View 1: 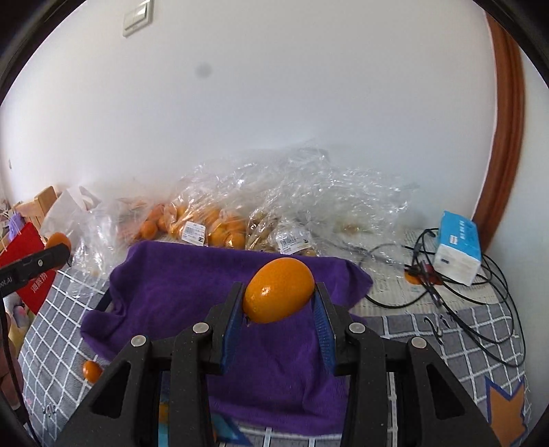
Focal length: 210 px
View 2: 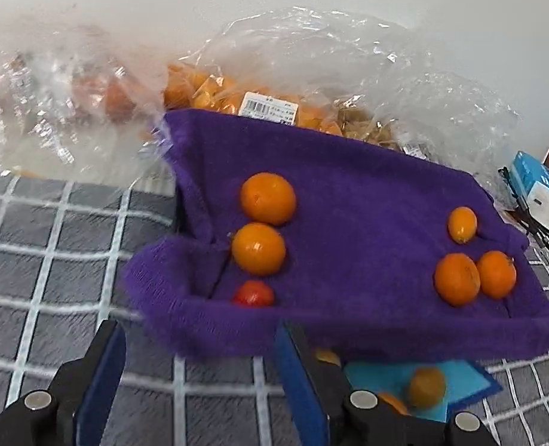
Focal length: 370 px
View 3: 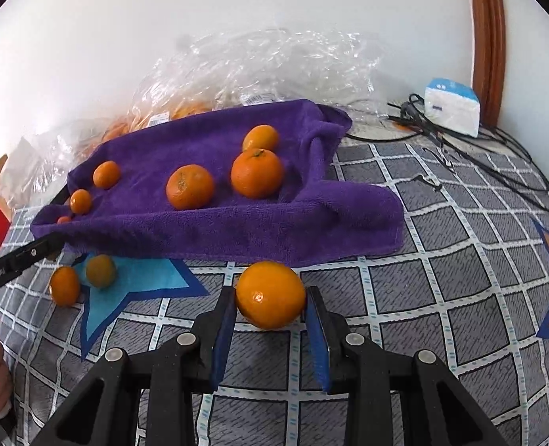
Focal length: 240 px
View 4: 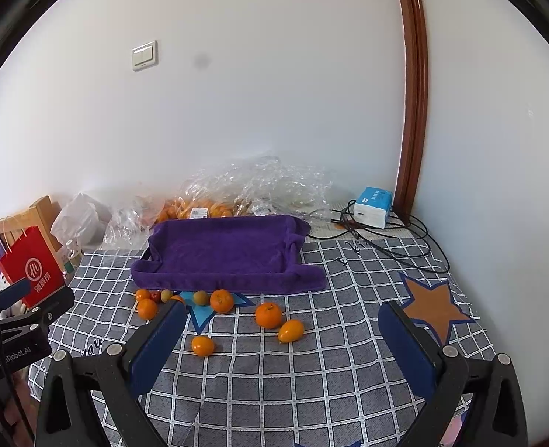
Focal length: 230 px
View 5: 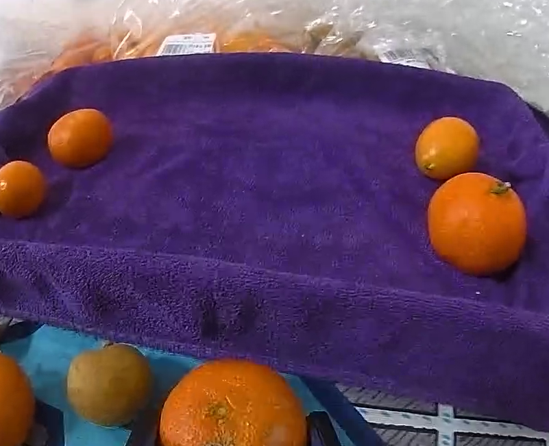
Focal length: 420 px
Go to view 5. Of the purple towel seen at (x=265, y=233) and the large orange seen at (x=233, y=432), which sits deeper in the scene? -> The purple towel.
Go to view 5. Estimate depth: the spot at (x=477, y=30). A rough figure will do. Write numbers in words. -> Twelve inches.
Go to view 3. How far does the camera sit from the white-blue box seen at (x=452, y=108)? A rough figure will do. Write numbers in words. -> Ten inches.
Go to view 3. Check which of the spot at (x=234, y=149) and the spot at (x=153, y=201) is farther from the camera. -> The spot at (x=234, y=149).
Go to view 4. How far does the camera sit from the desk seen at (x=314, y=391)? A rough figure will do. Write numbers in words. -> Nine inches.
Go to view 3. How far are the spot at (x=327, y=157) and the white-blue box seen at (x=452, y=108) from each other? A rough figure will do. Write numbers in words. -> Nine inches.
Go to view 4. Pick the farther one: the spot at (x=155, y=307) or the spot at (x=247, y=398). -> The spot at (x=155, y=307).
